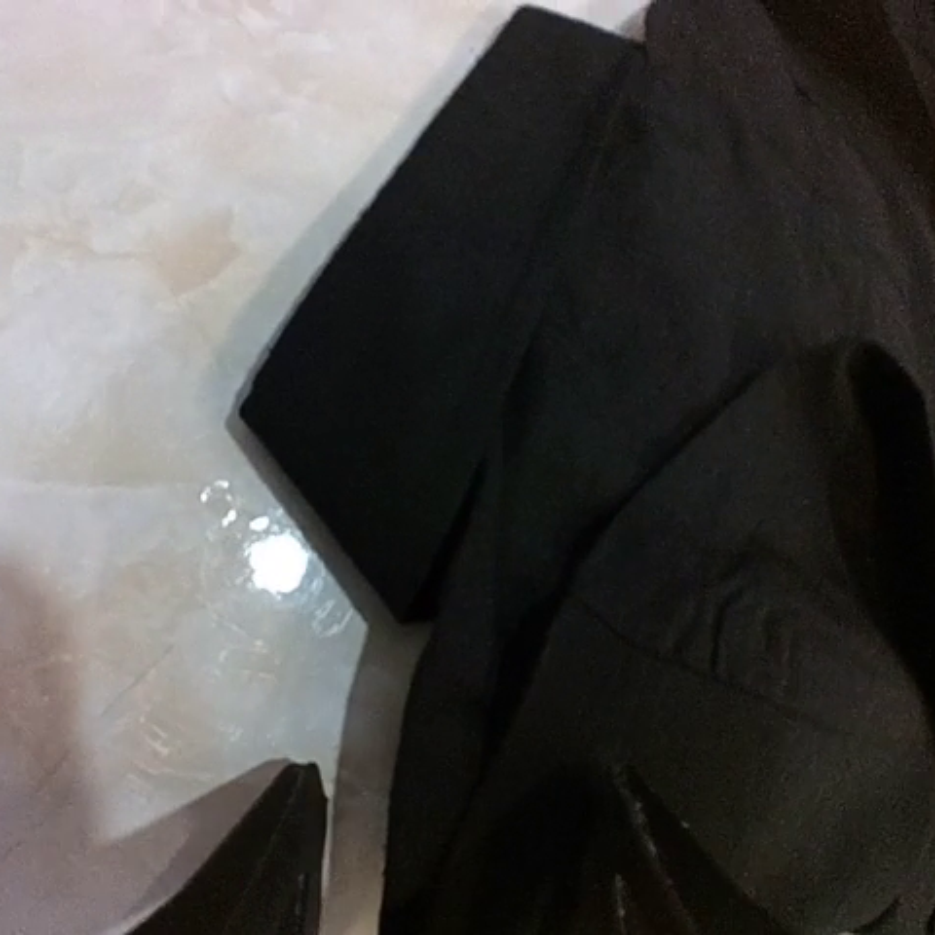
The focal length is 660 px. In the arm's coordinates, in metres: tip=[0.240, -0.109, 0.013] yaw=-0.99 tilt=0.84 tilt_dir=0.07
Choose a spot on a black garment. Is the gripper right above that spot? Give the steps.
Black garment: pixel (645, 390)
Spot straight below the gripper: (458, 800)
Gap right in the picture: about 0.044 m
Gap up in the picture: about 0.075 m
Picture right, in the arm's axes = (cos(yaw), sin(yaw)) = (cos(-0.99), sin(-0.99)) = (0.549, -0.836)
Picture up, in the arm's axes = (-sin(yaw), cos(yaw)) = (0.836, 0.549)
Move = gap right * picture right + gap up * picture up = 0.044 * (0.549, -0.836) + 0.075 * (0.836, 0.549) = (0.087, 0.004) m
Target = tip + move = (0.240, -0.109) + (0.087, 0.004) = (0.327, -0.105) m
Length of the move = sqrt(0.087^2 + 0.004^2) = 0.087 m
Lined up (within 0.02 m)? 0.087 >= 0.02, so no
